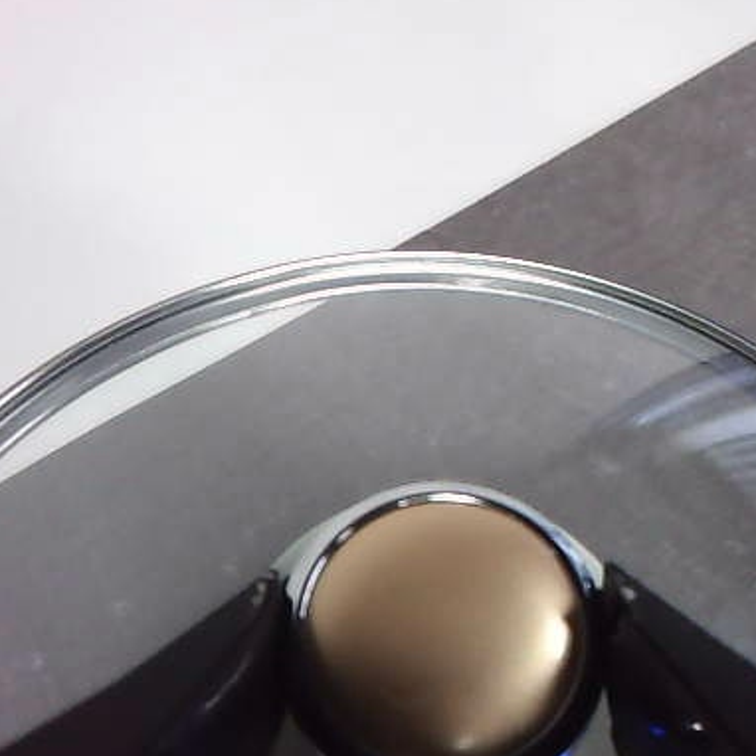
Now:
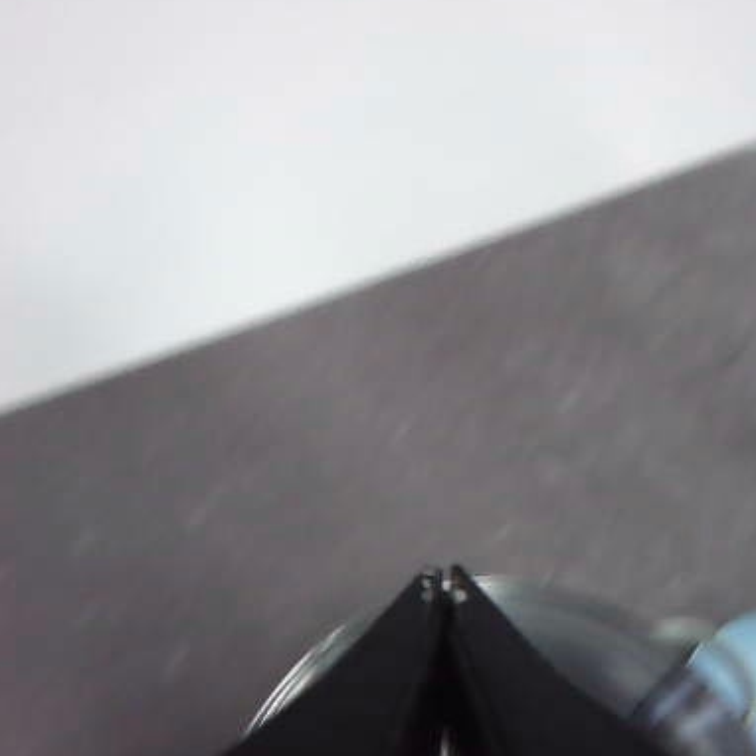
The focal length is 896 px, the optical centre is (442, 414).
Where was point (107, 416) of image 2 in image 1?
[143, 449]
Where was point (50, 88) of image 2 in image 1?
[16, 119]
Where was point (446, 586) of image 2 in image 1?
on the gripper
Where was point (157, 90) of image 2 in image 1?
[132, 98]
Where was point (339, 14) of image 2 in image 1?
out of view
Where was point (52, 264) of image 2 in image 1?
[56, 302]
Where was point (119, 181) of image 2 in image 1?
[110, 202]
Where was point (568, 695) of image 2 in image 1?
on the gripper
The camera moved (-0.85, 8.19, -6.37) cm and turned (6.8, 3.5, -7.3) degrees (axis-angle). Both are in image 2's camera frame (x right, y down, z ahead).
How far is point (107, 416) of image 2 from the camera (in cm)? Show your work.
Same point in image 1: (143, 449)
Lens distortion: small
Corrected for the turn = (143, 449) rotated by (-6.8, -3.5, 7.3) degrees = (69, 515)
Shift in y = 515 - 416 = 99 px
Pixels from centre = 515 - 414 = 101 px
Depth = (focal length * move down - pixels from centre * move ahead) / shift = (896 * 8.19 - 101 * (-6.37)) / 99 = (7338.24 - (-643.37)) / 99 = 7981.61 / 99 = 80.6 cm
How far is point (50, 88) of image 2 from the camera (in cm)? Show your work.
Same point in image 1: (16, 119)
Lens distortion: small
Corrected for the turn = (16, 119) rotated by (-6.8, -3.5, 7.3) degrees = (-2, 172)
Shift in y = 172 - 88 = 84 px
Pixels from centre = 172 - 414 = -242 px
Depth = (focal length * move down - pixels from centre * move ahead) / shift = (896 * 8.19 - (-242) * (-6.37)) / 84 = (7338.24 - 1541.54) / 84 = 5796.7 / 84 = 69.0 cm
